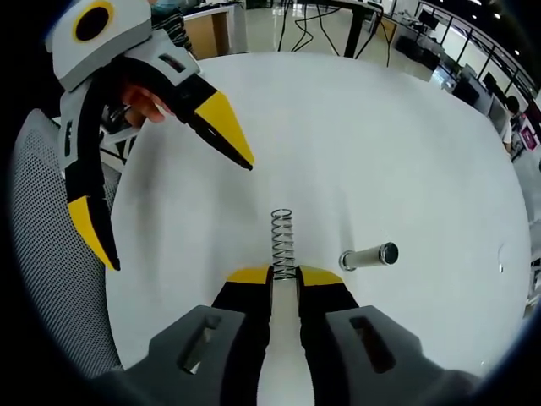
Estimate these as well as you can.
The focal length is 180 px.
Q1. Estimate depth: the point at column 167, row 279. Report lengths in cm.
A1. 11.7cm

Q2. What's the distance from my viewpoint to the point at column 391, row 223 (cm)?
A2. 14.8cm

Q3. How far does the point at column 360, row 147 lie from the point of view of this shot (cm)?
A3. 18.7cm

